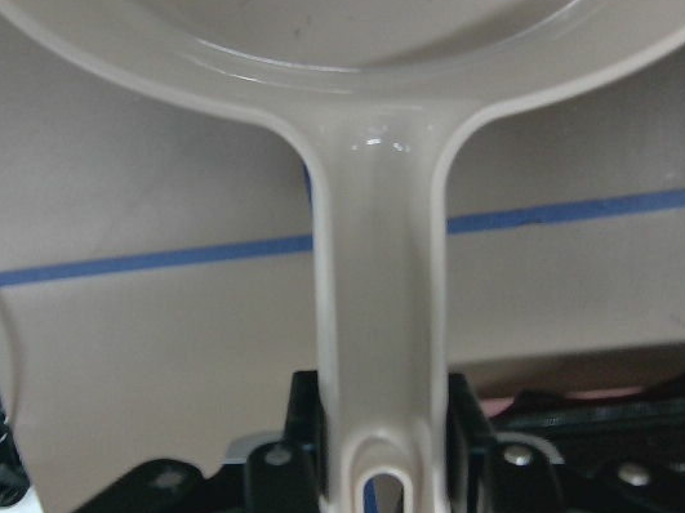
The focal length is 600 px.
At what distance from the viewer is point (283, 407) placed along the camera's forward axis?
379 millimetres

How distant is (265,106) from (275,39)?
1.97 inches

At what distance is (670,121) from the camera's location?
296mm

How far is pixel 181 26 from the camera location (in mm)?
191

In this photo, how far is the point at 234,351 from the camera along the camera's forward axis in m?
0.37

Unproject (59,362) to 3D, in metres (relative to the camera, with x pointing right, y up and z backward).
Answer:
(-0.184, -0.069, -0.391)

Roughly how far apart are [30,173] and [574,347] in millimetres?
329

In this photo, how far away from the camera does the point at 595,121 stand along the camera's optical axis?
301mm

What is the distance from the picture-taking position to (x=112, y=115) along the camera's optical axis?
334 millimetres

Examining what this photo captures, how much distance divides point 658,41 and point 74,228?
1.047 ft

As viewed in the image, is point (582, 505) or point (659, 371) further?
point (659, 371)

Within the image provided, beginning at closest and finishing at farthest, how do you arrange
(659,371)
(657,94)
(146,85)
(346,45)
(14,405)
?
(146,85) < (346,45) < (657,94) < (659,371) < (14,405)

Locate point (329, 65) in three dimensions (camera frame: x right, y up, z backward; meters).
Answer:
(-0.004, 0.062, -0.196)

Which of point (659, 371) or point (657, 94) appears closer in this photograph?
point (657, 94)

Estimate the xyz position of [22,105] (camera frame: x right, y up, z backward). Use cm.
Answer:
(-18.0, 8.6, -33.9)

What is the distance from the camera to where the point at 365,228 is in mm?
155

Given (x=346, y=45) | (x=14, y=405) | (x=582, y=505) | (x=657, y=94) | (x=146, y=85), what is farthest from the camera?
(x=14, y=405)

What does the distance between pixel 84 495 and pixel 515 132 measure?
0.38 metres

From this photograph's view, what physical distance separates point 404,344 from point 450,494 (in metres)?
0.04

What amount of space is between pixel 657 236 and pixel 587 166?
0.05 metres

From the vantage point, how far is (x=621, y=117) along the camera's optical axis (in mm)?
299

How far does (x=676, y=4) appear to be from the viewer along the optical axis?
0.16 meters

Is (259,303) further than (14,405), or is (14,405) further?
(14,405)
